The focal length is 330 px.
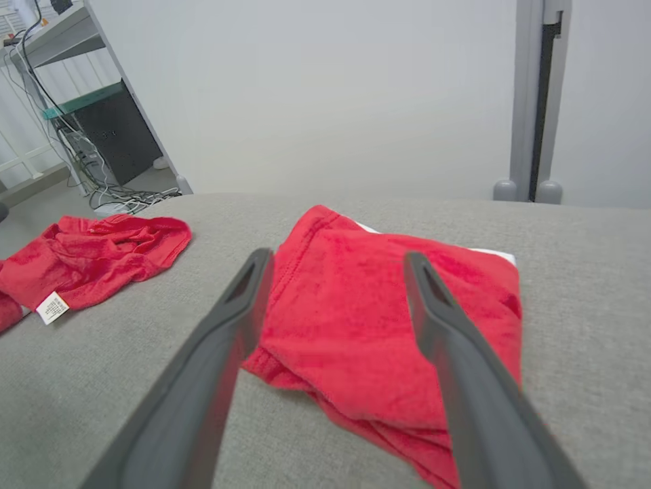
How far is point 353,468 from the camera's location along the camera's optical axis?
0.172m

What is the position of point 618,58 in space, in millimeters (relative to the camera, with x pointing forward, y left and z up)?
(419, -404, 258)

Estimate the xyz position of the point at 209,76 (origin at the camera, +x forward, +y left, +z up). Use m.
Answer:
(0.805, 0.278, 0.405)

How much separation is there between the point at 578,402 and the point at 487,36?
0.524 metres

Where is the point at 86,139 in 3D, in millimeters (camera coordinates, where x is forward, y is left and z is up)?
(1703, 1208, 531)

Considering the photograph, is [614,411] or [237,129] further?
[237,129]

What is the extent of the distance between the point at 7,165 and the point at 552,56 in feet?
9.603

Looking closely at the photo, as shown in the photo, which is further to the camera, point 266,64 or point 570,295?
point 266,64

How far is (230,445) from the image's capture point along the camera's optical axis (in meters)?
0.201

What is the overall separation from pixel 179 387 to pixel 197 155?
1046 mm

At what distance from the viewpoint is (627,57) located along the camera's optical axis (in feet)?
1.353

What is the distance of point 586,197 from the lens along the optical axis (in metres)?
0.539

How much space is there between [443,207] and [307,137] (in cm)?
47.5

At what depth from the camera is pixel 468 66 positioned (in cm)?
51.9

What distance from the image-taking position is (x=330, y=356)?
0.174 meters

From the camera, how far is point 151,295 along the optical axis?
0.350 m

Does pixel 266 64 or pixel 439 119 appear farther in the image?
pixel 266 64

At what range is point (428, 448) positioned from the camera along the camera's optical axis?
149 mm

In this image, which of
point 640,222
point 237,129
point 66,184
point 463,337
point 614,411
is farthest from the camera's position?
point 66,184

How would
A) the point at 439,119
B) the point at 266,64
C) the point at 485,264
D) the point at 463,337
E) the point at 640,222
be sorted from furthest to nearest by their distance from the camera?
the point at 266,64 > the point at 439,119 > the point at 640,222 > the point at 485,264 > the point at 463,337

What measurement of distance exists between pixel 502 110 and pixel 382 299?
493 mm

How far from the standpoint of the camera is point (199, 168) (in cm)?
103.8

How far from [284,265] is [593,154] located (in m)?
0.553
